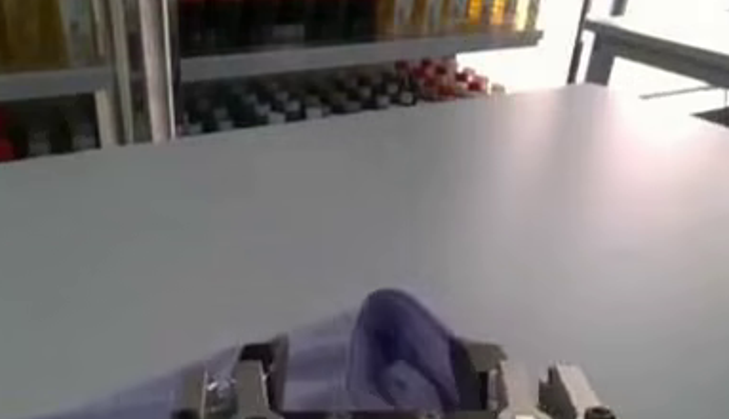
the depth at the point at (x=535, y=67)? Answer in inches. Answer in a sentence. The point at (x=535, y=67) lies at roughly 76.6 inches from the camera.
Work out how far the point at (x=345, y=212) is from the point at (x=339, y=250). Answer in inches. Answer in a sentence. The 3D distance between the point at (x=345, y=212) and the point at (x=339, y=250) comes to 2.1 inches.
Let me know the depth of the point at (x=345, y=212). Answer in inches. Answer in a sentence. Relative to the camera, the point at (x=345, y=212) sits at a depth of 18.6 inches.
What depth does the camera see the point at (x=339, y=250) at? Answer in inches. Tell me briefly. The depth at the point at (x=339, y=250) is 16.8 inches.
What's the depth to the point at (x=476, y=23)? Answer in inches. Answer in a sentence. The distance from the camera to the point at (x=476, y=23) is 53.8 inches.
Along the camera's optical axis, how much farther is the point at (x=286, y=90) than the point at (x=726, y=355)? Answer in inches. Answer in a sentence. The difference in camera distance, the point at (x=286, y=90) minus the point at (x=726, y=355), is 40.2 inches.
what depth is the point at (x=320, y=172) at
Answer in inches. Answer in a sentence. The distance between the lens and the point at (x=320, y=172) is 20.8 inches.
